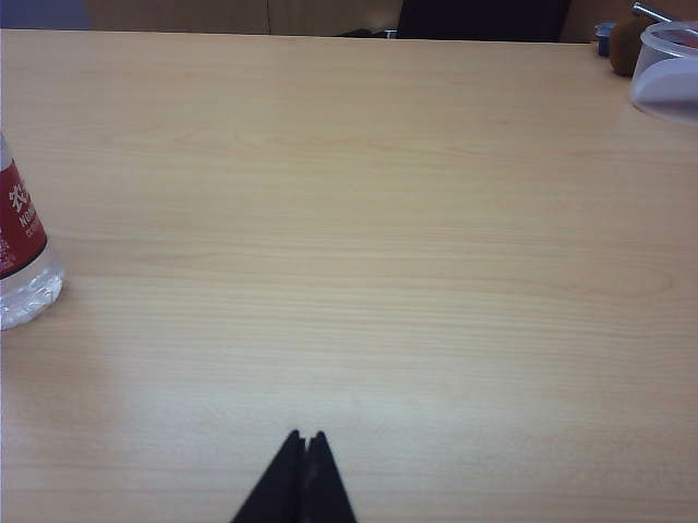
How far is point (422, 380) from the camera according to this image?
0.834 feet

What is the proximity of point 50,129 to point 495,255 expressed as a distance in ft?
1.506

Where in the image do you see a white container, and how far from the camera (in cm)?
(668, 69), 55.3 cm

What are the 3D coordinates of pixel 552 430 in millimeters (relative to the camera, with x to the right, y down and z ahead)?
(92, 80, 232)

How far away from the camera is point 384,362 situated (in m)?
0.263

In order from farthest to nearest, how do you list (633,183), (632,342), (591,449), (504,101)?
(504,101) → (633,183) → (632,342) → (591,449)

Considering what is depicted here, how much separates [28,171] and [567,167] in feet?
1.564

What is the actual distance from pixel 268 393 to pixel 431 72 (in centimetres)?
55.4

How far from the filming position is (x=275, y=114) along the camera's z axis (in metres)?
0.545

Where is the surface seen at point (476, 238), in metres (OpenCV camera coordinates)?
(0.087, -0.016, 0.358)

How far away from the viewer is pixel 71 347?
0.271m

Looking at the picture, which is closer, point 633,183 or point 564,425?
point 564,425

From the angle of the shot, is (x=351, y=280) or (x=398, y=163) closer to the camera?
(x=351, y=280)

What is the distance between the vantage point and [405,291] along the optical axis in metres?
0.309

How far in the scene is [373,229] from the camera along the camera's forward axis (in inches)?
14.38

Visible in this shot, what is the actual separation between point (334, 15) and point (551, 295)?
1.254 m

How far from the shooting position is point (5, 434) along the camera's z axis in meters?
0.227

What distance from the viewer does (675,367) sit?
26.3 cm
